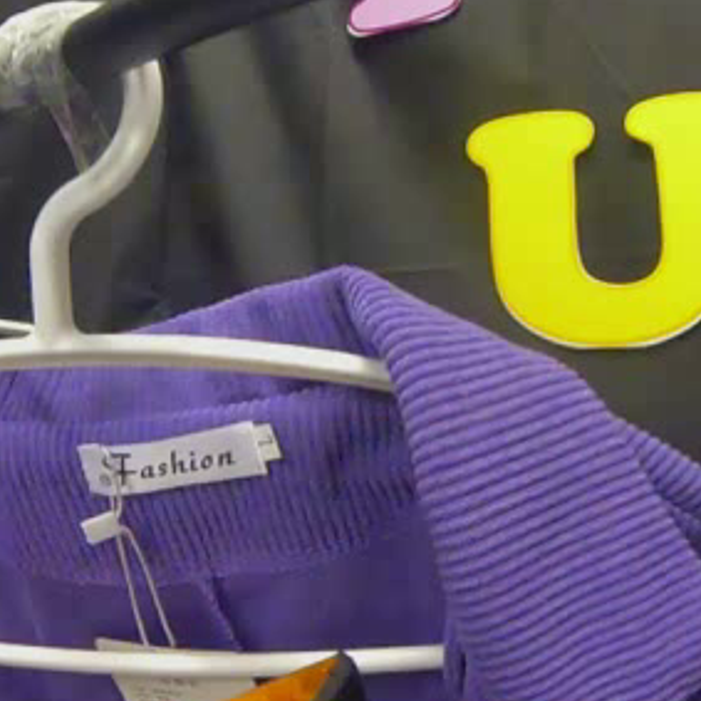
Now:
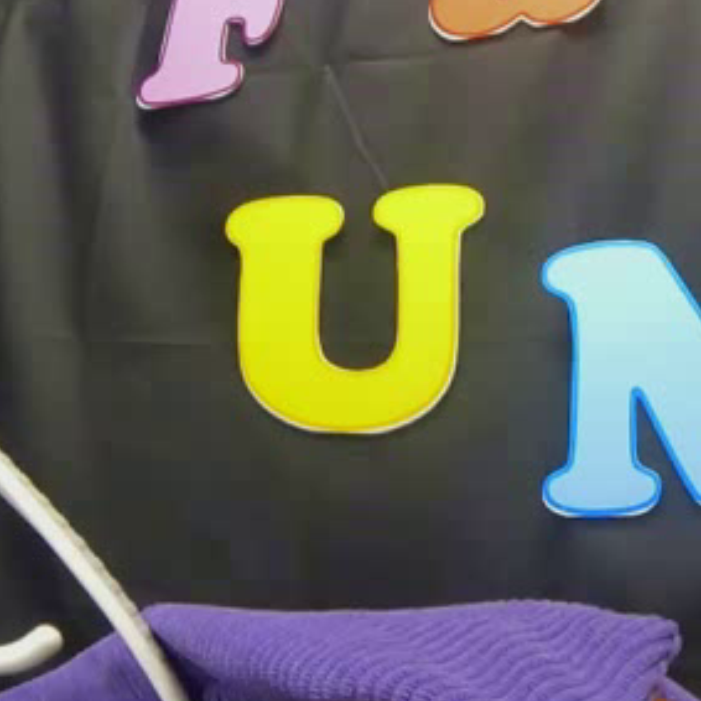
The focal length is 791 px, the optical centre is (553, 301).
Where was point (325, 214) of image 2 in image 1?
[573, 128]
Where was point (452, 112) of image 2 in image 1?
[692, 19]
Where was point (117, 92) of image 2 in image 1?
[324, 23]
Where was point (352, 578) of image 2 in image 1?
hidden
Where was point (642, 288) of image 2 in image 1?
out of view
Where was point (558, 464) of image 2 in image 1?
out of view
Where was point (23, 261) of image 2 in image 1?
[249, 201]
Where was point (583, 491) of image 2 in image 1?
out of view
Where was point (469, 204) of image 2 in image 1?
out of view
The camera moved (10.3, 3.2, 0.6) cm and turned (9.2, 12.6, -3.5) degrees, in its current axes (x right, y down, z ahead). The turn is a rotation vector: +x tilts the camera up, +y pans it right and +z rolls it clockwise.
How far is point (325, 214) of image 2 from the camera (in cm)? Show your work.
Match in image 1: (573, 128)
Lens distortion: too large to triangulate
Depth by eye ~ 85.2 cm
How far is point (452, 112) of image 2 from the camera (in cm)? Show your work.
Match in image 1: (692, 19)
Lens distortion: too large to triangulate
Depth by eye ~ 85.6 cm
